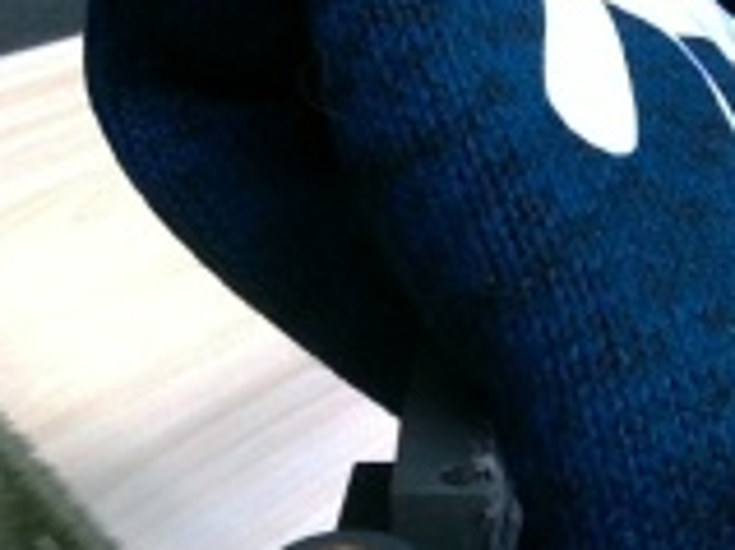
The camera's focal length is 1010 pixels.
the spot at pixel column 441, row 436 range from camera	0.09m
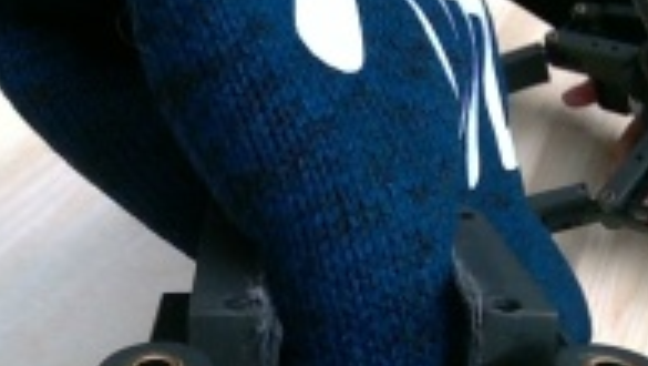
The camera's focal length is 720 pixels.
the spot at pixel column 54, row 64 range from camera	0.12m
